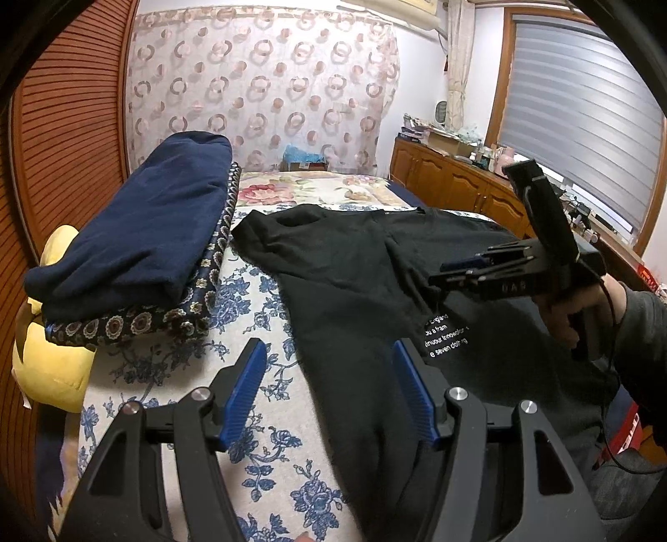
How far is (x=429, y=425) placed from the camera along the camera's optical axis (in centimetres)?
6.3

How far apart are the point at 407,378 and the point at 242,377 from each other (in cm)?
6.2

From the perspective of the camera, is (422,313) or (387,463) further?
(422,313)

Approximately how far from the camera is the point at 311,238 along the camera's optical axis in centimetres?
28.8

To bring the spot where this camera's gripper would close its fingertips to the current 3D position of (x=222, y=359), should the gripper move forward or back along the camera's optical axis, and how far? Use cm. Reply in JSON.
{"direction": "forward", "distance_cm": 3.2}

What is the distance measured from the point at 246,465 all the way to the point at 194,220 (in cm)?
16.9

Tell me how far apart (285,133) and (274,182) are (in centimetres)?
85.6

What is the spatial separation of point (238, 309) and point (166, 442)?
0.150m

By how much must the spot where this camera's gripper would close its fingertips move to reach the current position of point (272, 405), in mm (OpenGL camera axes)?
(-36, -45, -11)

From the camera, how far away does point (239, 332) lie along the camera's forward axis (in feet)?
0.603

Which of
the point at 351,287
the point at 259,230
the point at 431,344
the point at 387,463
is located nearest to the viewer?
the point at 387,463

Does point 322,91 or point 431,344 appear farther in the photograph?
point 322,91

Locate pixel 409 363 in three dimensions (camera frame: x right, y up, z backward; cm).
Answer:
(3.1, -3.4, -9.2)

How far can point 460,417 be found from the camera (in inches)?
2.38

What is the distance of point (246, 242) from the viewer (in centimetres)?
26.3

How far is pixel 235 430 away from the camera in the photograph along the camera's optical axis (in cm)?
6.8

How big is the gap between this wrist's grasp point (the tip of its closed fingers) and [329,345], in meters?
0.046

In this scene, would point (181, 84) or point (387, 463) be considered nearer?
point (387, 463)

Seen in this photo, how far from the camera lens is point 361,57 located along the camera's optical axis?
1503 millimetres

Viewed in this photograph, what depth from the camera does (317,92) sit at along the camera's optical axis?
1.653m

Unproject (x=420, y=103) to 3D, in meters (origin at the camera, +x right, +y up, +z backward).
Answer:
(0.861, 1.647, -1.918)

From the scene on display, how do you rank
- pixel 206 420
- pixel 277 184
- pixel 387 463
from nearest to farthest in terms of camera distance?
1. pixel 206 420
2. pixel 387 463
3. pixel 277 184

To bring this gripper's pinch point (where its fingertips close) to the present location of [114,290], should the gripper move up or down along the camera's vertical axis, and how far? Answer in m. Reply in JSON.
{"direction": "up", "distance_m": 0.026}

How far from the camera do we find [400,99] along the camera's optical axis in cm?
185.5

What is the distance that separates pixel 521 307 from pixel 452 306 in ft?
0.359

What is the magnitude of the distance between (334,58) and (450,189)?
4.540 feet

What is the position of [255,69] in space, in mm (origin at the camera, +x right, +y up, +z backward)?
(-557, 1542, -1383)
